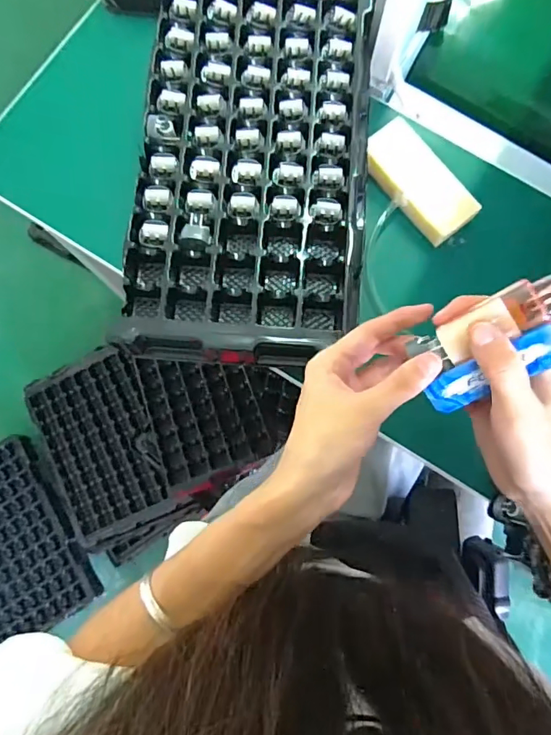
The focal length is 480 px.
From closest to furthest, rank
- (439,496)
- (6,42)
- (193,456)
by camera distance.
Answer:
1. (439,496)
2. (193,456)
3. (6,42)

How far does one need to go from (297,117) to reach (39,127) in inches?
11.28

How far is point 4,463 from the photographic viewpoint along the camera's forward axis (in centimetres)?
109.9

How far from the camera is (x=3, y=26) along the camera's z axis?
1.485 meters

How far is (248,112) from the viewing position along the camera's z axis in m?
0.427

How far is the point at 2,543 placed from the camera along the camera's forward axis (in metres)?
1.088

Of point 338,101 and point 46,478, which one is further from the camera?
point 46,478

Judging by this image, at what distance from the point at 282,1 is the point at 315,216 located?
0.216 metres

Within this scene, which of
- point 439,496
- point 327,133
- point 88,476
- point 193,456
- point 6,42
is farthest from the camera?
point 6,42

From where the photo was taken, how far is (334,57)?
431 millimetres

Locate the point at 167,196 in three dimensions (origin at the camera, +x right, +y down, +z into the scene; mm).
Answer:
(-95, -150, 416)

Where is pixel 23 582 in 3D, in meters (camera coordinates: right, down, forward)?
(-0.535, 0.457, 1.052)

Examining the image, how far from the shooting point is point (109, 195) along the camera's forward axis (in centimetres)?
58.2

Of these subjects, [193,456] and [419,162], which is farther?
[193,456]

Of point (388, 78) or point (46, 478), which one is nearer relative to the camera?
point (388, 78)

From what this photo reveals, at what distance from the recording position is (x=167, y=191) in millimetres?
417

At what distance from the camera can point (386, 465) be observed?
51.0 cm

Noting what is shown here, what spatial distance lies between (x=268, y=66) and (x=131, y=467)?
83.1 centimetres

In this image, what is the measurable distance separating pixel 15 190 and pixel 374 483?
1.637 ft

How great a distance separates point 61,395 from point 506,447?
98.4 cm

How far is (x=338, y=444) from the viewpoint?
26.8 centimetres

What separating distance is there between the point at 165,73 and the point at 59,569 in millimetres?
998

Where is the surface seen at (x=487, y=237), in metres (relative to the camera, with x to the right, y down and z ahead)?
(0.216, -0.132, 0.474)
